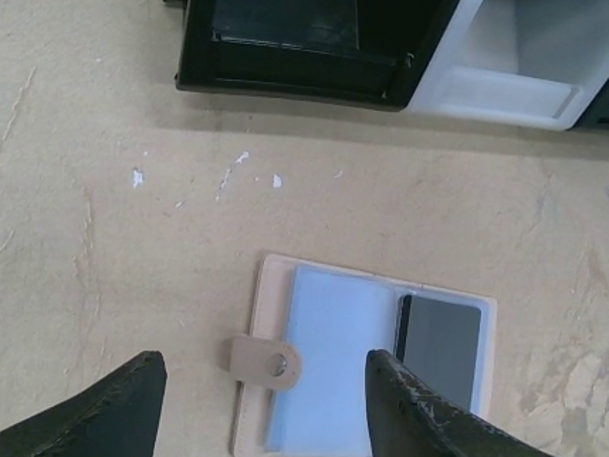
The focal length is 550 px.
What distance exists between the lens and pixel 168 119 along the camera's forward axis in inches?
10.70

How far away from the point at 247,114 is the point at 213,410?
0.495 ft

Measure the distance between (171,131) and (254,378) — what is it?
0.125 meters

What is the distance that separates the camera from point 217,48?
241mm

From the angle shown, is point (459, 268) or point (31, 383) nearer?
point (31, 383)

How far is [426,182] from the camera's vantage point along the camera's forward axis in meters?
0.333

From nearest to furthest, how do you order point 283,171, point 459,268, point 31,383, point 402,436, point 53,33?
point 402,436 → point 31,383 → point 53,33 → point 283,171 → point 459,268

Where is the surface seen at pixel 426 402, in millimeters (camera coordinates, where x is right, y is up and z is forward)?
(23, -33, 101)

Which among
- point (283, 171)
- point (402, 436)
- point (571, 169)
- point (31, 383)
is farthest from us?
point (571, 169)

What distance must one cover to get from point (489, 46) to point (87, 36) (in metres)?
0.242

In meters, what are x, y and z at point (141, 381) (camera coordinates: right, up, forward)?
(-0.036, -0.034, 0.119)

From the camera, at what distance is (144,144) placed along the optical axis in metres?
0.265

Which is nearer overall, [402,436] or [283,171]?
[402,436]

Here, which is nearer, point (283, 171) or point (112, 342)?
point (112, 342)

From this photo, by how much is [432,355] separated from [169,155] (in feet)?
0.585

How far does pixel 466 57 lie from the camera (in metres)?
0.352

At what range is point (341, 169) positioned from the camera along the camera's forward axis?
309 millimetres

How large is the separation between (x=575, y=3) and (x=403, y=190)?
14.8cm

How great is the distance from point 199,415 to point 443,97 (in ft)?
0.673

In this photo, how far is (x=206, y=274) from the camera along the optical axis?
0.889 feet

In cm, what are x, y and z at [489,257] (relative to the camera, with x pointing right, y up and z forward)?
(11.6, -1.9, 34.7)

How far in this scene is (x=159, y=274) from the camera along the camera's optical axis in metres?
0.261

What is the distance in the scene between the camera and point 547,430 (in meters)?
0.354
